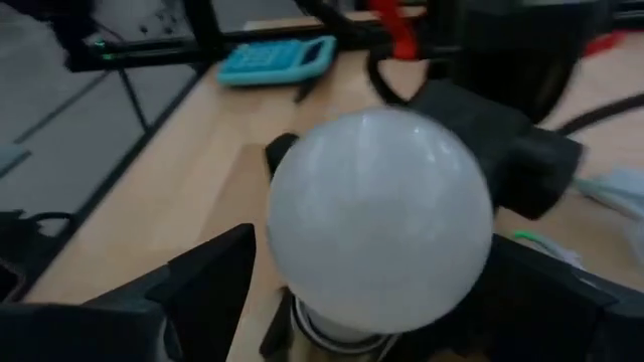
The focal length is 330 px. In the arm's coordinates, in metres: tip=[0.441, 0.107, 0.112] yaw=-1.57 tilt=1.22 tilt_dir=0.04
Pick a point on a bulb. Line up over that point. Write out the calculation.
Bulb: at (380, 217)
Spot straight below the gripper: (356, 237)
Error right in the picture ≈ 0.005 m
Error up in the picture ≈ -0.022 m (as if seen from straight overhead; perspective puts the point's pixel above the landing spot)
Picture right, in the arm's axes = (cos(yaw), sin(yaw)) = (cos(-1.57), sin(-1.57)) = (0.001, -1.000)
Picture up, in the arm's axes = (-sin(yaw), cos(yaw)) = (1.000, 0.001)
Move = error right × picture right + error up × picture up = 0.005 × (0.001, -1.000) + (-0.022) × (1.000, 0.001) = (-0.022, -0.005) m
New position = tip + move = (0.441, 0.107) + (-0.022, -0.005) = (0.419, 0.102) m
Distance to move = √((-0.022)² + (-0.005)²) = 0.023 m
Lined up to begin with (within 0.02 m)? 0.023 ≥ 0.02, so no
